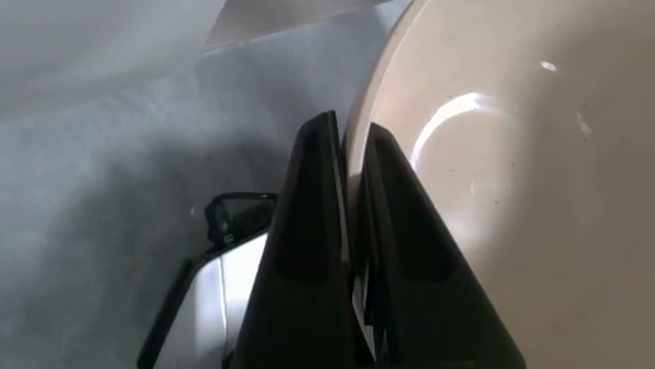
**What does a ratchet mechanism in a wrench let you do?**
It lets you turn a fastener in one direction while the handle swings back freely.

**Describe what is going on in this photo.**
Two black gripper fingers are on either side of the rim of a beige bowl-like vessel on the right. Behind them is a grey surface, with part of a white and black object at the lower left.

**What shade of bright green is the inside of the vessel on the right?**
It isn't green; it's beige.

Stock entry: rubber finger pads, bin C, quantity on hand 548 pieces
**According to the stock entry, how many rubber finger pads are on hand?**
548 pieces

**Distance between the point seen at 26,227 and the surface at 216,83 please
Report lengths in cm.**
The point seen at 26,227 and the surface at 216,83 are 33.1 centimetres apart.

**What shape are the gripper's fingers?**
They are wedge-shaped, narrowing toward their tips.

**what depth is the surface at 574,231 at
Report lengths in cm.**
The surface at 574,231 has a depth from the camera of 17.7 centimetres.

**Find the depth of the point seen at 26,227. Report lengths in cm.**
The camera is separated from the point seen at 26,227 by 63.7 centimetres.

